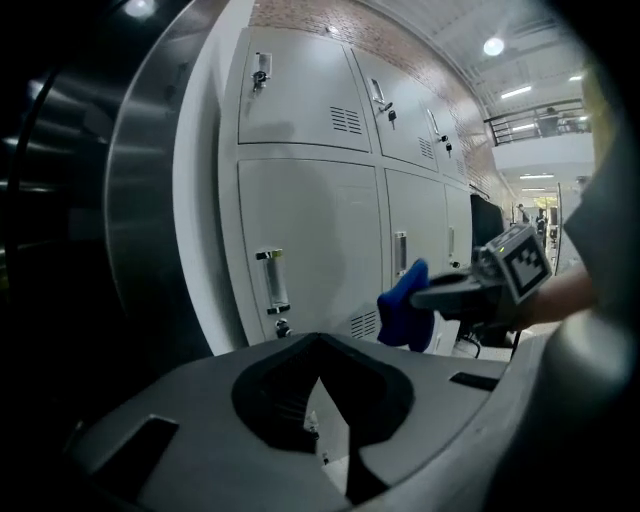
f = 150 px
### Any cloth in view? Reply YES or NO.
YES

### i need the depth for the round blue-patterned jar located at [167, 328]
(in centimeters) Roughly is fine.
no round blue-patterned jar visible

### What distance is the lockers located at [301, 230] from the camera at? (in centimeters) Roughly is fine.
~25 centimetres

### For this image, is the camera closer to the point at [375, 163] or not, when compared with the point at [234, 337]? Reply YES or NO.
NO

